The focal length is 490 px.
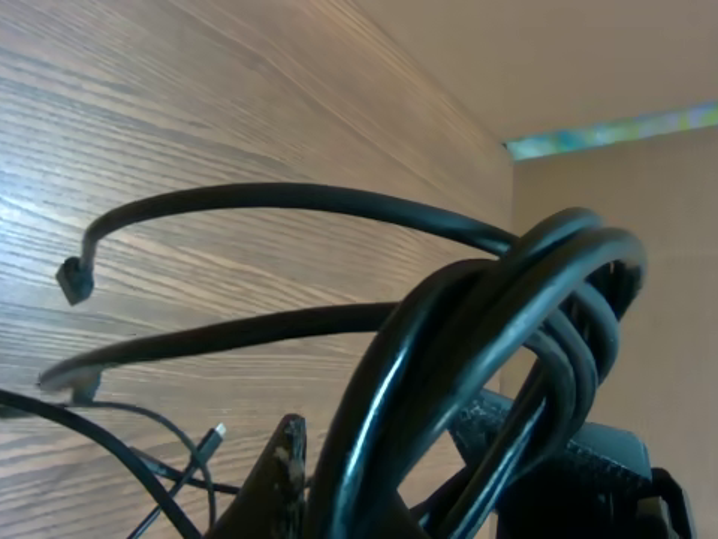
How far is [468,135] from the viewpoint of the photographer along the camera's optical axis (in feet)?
2.828

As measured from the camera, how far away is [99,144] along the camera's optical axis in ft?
1.228

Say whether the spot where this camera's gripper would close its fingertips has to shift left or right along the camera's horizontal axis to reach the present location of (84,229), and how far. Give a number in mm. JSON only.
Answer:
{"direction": "left", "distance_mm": 207}

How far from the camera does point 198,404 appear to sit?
0.437m

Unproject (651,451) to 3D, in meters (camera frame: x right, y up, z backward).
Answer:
(0.442, -0.276, -0.760)

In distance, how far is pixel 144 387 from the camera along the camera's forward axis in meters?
0.398

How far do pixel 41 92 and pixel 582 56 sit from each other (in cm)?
67.1

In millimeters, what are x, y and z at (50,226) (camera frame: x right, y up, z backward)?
(-230, 32, -346)

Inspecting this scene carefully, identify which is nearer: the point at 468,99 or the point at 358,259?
the point at 358,259

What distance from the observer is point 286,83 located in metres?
0.533

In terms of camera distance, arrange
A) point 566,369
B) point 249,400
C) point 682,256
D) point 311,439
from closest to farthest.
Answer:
point 566,369
point 249,400
point 311,439
point 682,256

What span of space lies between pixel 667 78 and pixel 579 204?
0.819ft

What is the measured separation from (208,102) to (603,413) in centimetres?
75.8

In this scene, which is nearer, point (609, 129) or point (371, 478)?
point (371, 478)

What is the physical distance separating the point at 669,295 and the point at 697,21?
0.395 m

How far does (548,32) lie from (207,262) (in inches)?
21.17

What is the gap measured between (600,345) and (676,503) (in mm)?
136

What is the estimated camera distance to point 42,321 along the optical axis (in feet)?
1.114

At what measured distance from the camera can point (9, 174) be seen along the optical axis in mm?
326

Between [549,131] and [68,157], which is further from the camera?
[549,131]

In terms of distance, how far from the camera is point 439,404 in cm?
7.2

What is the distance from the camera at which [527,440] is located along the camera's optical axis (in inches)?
4.37

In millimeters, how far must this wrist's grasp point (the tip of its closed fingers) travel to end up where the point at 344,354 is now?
503

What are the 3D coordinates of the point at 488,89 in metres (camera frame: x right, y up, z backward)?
(0.207, 0.291, -0.796)

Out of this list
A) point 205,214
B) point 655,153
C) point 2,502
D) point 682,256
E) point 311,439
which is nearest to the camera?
point 2,502

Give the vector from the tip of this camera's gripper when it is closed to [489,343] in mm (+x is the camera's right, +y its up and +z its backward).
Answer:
(27, 23, 20)

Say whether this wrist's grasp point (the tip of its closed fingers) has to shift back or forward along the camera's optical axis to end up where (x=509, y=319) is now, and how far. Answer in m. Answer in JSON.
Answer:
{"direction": "back", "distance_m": 0.018}
